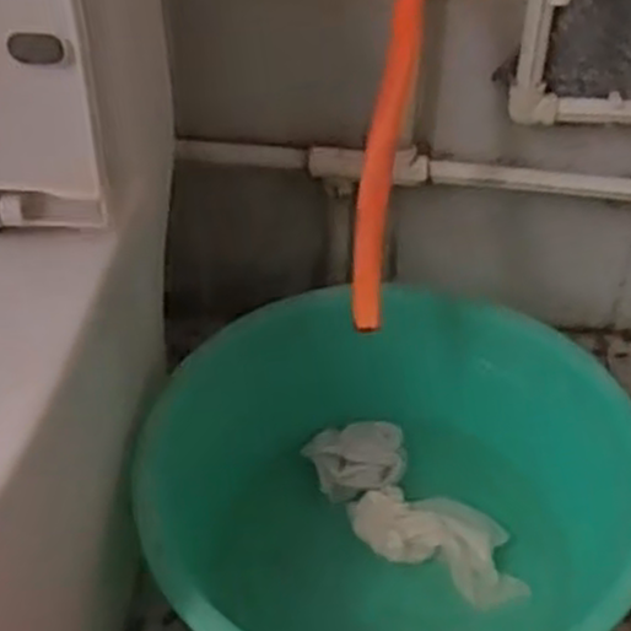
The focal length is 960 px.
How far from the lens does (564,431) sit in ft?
2.919

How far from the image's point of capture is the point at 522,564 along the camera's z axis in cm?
93.6

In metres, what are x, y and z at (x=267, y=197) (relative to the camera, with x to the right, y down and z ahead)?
(-0.053, -0.134, 1.142)

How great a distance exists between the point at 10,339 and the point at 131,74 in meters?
0.237

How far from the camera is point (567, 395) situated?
88.2 cm

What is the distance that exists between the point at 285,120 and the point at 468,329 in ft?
0.900

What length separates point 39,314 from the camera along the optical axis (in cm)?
69.5

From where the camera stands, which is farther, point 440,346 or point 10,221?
point 440,346

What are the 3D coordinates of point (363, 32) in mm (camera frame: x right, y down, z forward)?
(49, -266, 948)

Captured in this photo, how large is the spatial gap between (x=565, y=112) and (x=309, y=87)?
25.0cm

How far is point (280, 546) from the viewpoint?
927 mm

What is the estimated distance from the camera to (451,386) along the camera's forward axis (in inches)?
38.94

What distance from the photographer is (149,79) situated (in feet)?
2.740

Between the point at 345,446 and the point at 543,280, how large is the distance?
0.312 metres

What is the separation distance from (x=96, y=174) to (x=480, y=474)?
494 mm

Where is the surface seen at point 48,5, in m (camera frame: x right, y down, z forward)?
(-0.168, -0.195, 0.662)

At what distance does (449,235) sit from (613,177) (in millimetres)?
187

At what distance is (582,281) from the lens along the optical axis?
111.6 centimetres

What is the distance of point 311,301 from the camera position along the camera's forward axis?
1.033 meters
